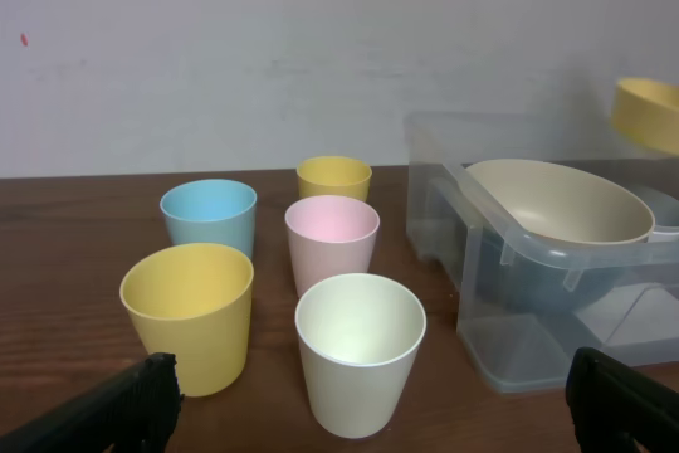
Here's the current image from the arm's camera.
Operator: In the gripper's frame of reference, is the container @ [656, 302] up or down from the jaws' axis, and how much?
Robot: Move the gripper 9.3 centimeters down.
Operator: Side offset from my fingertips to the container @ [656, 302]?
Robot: From here, 19.8 centimeters right.
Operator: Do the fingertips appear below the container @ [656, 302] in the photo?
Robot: Yes.
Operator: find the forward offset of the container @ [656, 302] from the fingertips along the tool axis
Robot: About 15.2 centimeters, forward only.
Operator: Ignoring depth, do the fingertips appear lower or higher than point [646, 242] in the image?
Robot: The fingertips are lower in the image.
